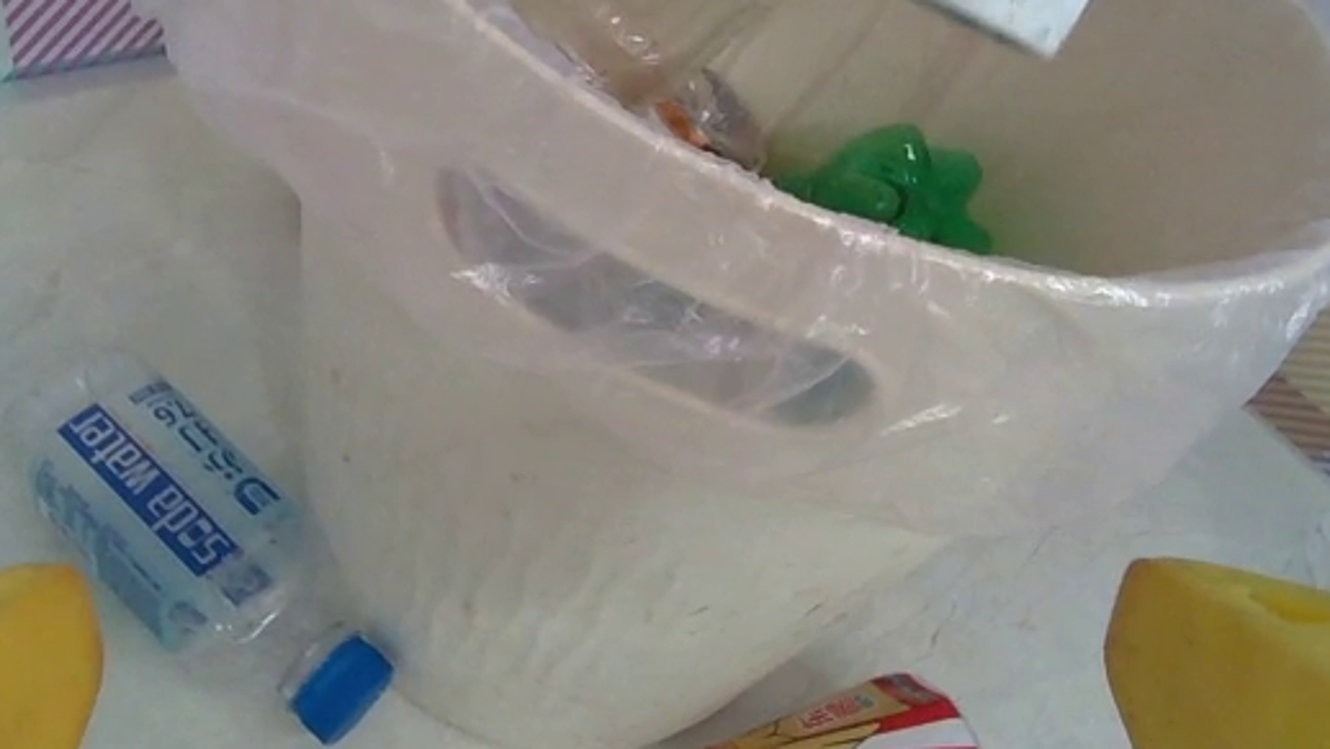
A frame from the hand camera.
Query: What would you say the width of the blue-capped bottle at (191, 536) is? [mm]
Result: About 63 mm
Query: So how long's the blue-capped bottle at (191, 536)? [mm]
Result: About 160 mm
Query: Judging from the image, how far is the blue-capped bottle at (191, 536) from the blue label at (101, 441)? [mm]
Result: About 48 mm
